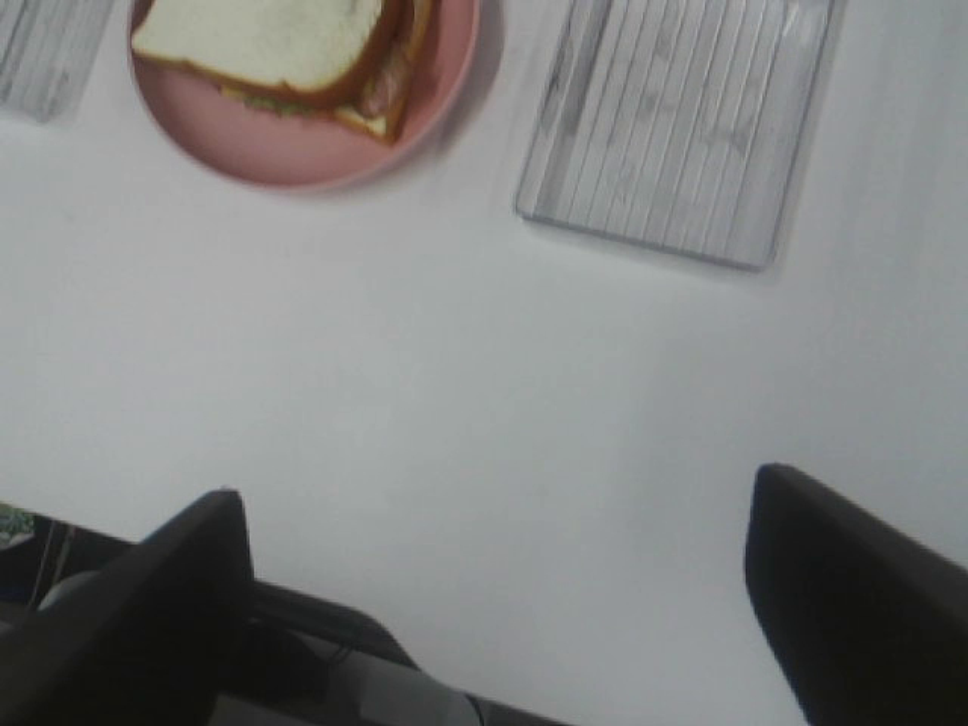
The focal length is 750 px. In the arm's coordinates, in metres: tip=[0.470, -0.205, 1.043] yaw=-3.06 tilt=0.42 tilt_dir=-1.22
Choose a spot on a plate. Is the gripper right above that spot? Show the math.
Plate: pixel (260, 147)
Spot straight below the gripper: (535, 412)
Gap right in the image ≈ -0.163 m
Gap up in the image ≈ 0.155 m
Image right, in the arm's axes = (cos(yaw), sin(yaw)) = (cos(-3.06), sin(-3.06)) = (-0.997, -0.082)
Image up, in the arm's axes = (-sin(yaw), cos(yaw)) = (0.082, -0.997)
Move = gap right × image right + gap up × image up = -0.163 × (-0.997, -0.082) + 0.155 × (0.082, -0.997) = (0.175, -0.141) m
Goal = tip + move = (0.470, -0.205) + (0.175, -0.141) = (0.645, -0.346) m
Length of the move = √(0.175² + (-0.141)²) = 0.225 m
Lined up (within 0.02 m)? 0.225 ≥ 0.02, so no
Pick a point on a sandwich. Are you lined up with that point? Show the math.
Sandwich: pixel (327, 59)
Spot straight below the gripper: (535, 412)
Gap right in the image ≈ -0.109 m
Gap up in the image ≈ 0.187 m
Image right, in the arm's axes = (cos(yaw), sin(yaw)) = (cos(-3.06), sin(-3.06)) = (-0.997, -0.082)
Image up, in the arm's axes = (-sin(yaw), cos(yaw)) = (0.082, -0.997)
Move = gap right × image right + gap up × image up = -0.109 × (-0.997, -0.082) + 0.187 × (0.082, -0.997) = (0.124, -0.178) m
Goal = tip + move = (0.470, -0.205) + (0.124, -0.178) = (0.594, -0.383) m
Length of the move = √(0.124² + (-0.178)²) = 0.217 m
Lined up (within 0.02 m)? 0.217 ≥ 0.02, so no
